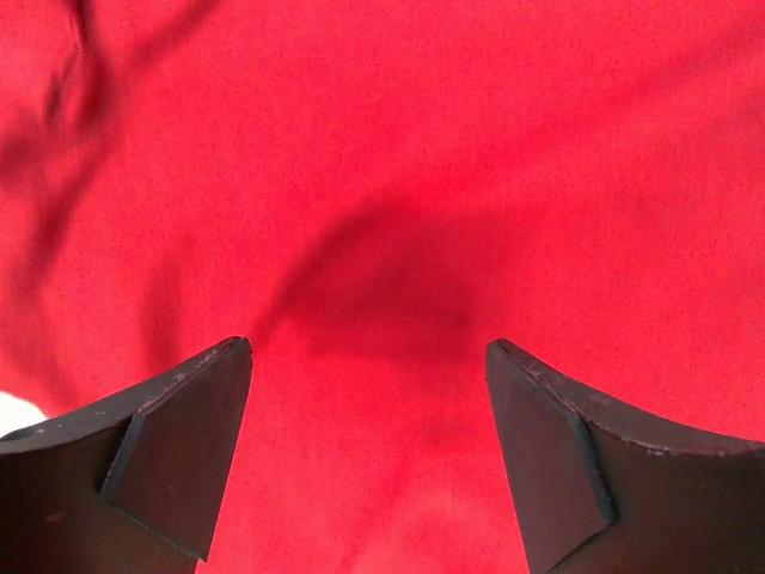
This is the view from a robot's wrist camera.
Give the straight-line distance between the red cloth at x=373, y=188 and the tool tip. A rough figure will do.
Answer: Measured at the fingertips, my distance to the red cloth is 50 millimetres.
